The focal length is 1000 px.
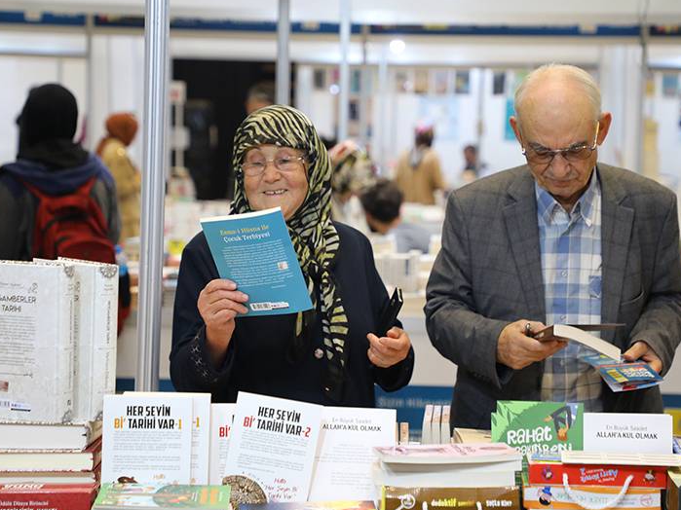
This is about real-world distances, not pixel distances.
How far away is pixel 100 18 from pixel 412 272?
4.33m

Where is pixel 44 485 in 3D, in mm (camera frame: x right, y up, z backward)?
(-531, -413, -1803)

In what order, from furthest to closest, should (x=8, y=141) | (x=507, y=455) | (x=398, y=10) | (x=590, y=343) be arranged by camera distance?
(x=8, y=141)
(x=398, y=10)
(x=590, y=343)
(x=507, y=455)

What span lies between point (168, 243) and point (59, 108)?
2.03m

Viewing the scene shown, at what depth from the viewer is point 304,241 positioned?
2.14m

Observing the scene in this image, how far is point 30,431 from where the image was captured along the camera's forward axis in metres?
1.84

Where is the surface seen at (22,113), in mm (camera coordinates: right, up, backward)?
(-1280, 572, -4059)

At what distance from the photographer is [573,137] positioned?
2.16 metres

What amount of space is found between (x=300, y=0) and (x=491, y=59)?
4.00m

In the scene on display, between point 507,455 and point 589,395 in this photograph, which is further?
point 589,395

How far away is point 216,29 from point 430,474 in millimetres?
6436

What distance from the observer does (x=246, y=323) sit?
2161 millimetres

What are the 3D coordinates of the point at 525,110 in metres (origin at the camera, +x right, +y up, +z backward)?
(0.40, 0.32, -2.19)

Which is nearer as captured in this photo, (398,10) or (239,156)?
(239,156)

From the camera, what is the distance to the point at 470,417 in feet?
7.84

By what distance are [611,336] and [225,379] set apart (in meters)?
0.90

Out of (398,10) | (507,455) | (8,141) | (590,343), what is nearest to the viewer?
(507,455)

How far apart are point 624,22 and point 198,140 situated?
7.78 m

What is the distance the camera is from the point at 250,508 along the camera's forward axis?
1.75m

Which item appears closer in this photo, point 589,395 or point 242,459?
point 242,459

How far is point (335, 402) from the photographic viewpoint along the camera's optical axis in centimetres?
215

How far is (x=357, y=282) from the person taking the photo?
2205 millimetres

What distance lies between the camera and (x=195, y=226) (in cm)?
656
